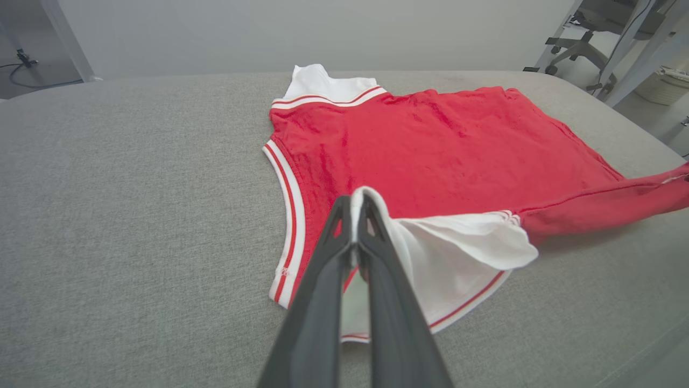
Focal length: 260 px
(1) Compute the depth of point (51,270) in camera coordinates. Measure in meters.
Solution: approximately 0.162 meters
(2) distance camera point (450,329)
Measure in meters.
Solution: approximately 0.184 meters
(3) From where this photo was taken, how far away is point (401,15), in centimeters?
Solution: approximately 56.5 centimeters
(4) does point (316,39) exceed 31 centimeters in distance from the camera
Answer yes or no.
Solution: yes
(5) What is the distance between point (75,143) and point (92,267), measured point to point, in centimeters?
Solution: approximately 14.4 centimeters
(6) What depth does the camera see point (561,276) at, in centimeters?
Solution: approximately 22.6 centimeters
